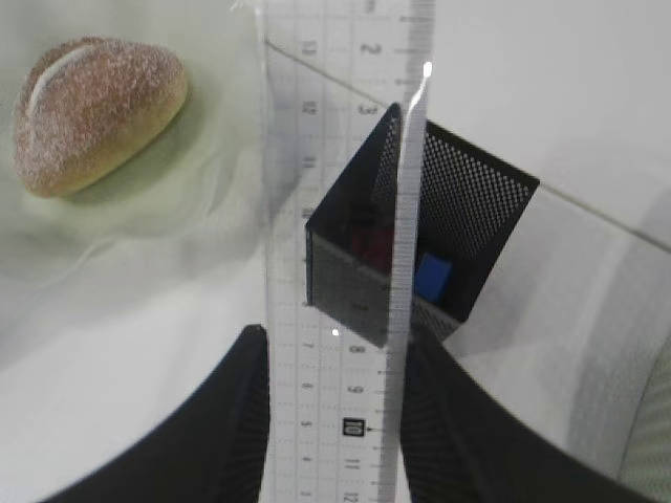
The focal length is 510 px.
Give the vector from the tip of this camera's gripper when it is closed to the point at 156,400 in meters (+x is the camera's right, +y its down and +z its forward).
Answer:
(-0.095, 0.065, 0.156)

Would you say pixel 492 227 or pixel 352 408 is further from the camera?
pixel 492 227

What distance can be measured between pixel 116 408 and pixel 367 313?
220 mm

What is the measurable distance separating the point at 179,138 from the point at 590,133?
27.8 centimetres

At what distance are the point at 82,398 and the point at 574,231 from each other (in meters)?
0.30

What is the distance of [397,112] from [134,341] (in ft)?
0.80

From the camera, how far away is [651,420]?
279mm

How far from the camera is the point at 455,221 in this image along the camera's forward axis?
272 mm

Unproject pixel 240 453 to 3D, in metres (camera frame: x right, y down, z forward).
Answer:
(-0.015, 0.035, 0.082)

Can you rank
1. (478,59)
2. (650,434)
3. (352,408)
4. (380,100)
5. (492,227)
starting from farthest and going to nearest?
(478,59) > (650,434) > (492,227) > (352,408) > (380,100)

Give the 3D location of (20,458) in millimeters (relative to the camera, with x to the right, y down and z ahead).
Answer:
(-161, 115, 263)

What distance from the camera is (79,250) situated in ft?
1.01

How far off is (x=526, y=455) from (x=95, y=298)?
0.28m

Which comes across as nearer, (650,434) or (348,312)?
(348,312)

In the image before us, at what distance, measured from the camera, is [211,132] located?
338 millimetres

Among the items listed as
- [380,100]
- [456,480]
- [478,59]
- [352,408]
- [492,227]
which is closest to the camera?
[456,480]

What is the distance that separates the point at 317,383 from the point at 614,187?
11.68 inches

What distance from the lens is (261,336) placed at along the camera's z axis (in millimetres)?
110

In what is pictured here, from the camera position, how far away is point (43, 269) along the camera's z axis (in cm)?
30.3

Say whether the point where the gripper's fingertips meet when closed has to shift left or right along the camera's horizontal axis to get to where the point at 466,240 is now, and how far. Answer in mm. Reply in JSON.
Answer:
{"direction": "right", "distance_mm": 70}

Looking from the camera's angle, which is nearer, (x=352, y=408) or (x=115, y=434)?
(x=352, y=408)

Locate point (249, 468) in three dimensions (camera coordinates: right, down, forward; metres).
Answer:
(-0.015, 0.041, 0.089)

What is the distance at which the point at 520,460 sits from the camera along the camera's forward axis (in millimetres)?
68

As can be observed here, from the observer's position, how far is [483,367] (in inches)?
11.43

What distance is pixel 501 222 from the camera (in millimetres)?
244

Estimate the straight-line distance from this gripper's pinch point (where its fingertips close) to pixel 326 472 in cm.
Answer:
3.2

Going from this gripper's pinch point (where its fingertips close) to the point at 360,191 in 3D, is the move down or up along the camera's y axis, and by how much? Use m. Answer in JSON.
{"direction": "up", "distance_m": 0.033}
